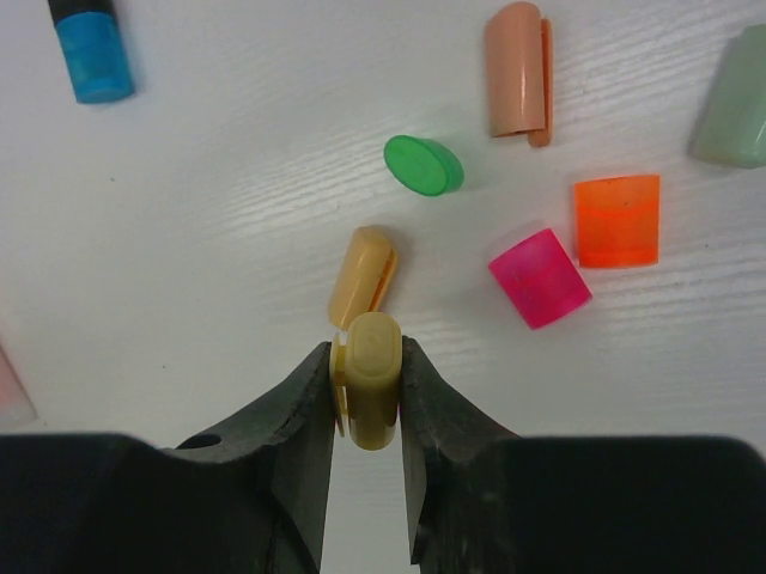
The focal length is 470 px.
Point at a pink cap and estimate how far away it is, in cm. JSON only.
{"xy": [535, 274], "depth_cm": 17.3}
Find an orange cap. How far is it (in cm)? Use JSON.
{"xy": [618, 208], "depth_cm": 16.0}
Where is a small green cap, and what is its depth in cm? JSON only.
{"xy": [424, 166], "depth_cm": 15.7}
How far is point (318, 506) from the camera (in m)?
0.098
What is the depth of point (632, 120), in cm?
16.3
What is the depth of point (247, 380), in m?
0.238
